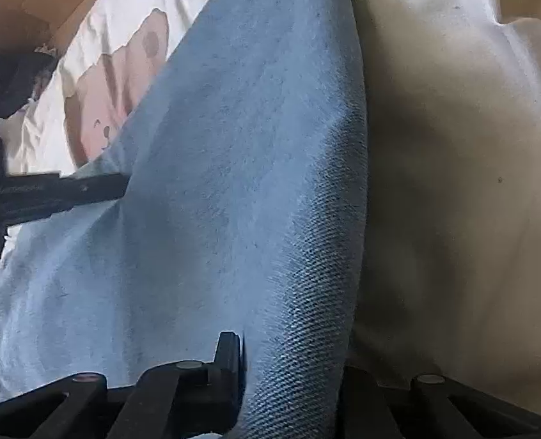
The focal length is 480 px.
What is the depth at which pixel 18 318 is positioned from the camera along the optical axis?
15.51 inches

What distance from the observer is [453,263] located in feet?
0.504

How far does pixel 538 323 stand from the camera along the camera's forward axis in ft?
0.422

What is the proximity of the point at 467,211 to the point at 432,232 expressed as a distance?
1.5 cm

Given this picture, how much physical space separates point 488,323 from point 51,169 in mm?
492

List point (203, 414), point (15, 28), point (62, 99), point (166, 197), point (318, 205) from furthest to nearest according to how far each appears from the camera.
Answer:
1. point (15, 28)
2. point (62, 99)
3. point (166, 197)
4. point (318, 205)
5. point (203, 414)

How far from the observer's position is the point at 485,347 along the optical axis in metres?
0.140

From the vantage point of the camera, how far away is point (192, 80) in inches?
8.93

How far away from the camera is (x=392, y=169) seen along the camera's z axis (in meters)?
0.176

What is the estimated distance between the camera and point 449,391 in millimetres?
82

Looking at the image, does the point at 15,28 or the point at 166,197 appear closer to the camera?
the point at 166,197

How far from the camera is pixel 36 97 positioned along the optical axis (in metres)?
0.662

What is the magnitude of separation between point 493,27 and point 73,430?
147 millimetres

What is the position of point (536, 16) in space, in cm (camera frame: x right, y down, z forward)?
(9.3, -7.1, 13.7)

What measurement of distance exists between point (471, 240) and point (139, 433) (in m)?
0.123

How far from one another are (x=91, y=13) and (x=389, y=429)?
54.9 centimetres

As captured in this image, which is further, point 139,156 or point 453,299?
point 139,156

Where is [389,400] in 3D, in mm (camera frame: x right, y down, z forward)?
(23, 35, 85)

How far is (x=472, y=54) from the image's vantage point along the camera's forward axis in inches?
5.97

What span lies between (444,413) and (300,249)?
0.051m

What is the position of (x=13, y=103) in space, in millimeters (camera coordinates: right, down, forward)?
(-411, -189, 674)

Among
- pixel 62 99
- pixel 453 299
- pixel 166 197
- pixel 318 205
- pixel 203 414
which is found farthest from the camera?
pixel 62 99

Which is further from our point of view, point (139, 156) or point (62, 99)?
point (62, 99)
